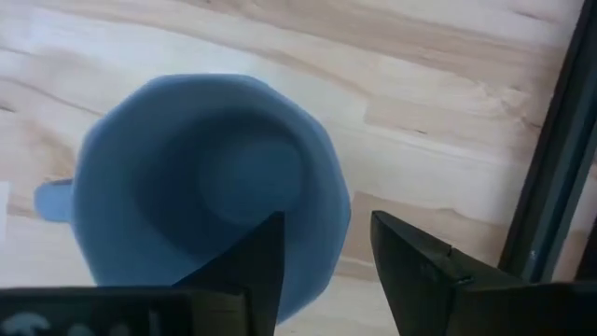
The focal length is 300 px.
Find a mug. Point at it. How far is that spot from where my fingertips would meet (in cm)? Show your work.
Where the fingertips would meet: pixel (329, 220), depth ≈ 10.9 cm
Mug: pixel (206, 155), depth ≈ 18.1 cm
Forward = object depth − fingertip depth = 18.1 − 10.9 = 7.2 cm
Right of the fingertips ≈ -6.7 cm
Down from the fingertips ≈ -2.7 cm
Straight-line distance = √(forward² + right² + down²) = √(7.2² + (-6.7)² + (-2.7)²) = 10.2 cm
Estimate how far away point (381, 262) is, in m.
0.09
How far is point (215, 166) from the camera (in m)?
0.18
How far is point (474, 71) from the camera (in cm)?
19.0
